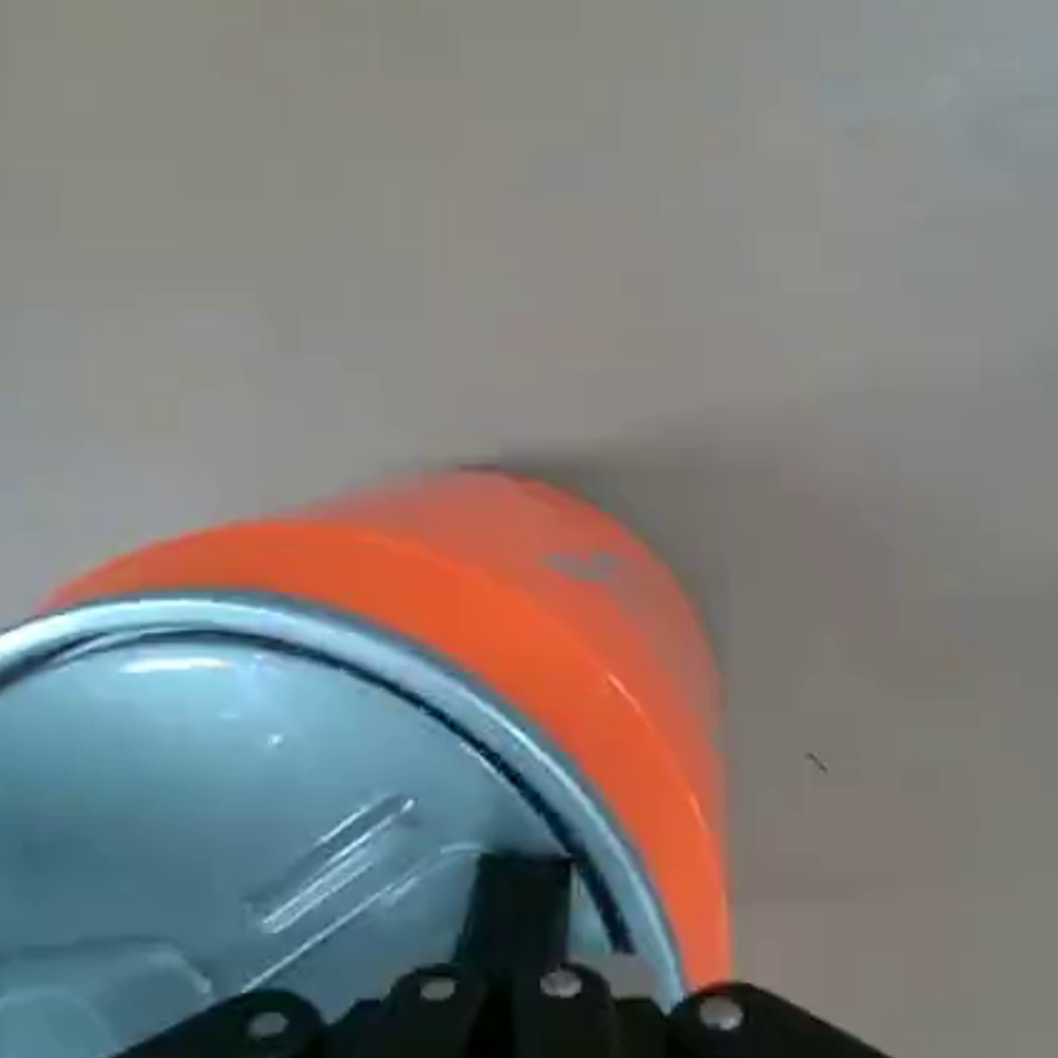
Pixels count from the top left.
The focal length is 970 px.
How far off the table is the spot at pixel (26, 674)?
approx. 0.209 m

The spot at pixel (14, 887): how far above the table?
approx. 0.208 m

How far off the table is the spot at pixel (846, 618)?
approx. 0.000 m

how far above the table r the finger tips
approx. 0.196 m

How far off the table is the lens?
approx. 0.342 m

